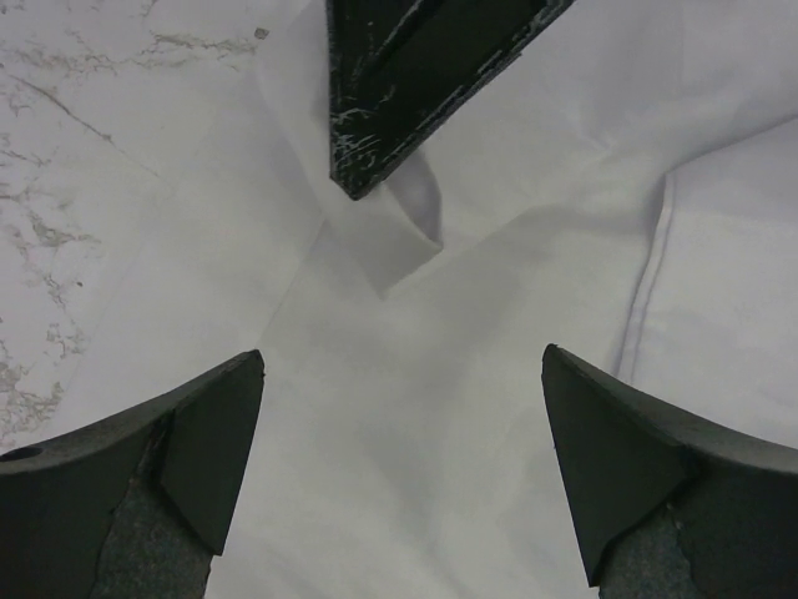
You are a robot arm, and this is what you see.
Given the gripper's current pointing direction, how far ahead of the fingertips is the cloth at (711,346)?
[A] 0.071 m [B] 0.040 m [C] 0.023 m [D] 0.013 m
A
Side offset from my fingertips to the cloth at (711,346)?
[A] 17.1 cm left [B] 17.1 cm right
B
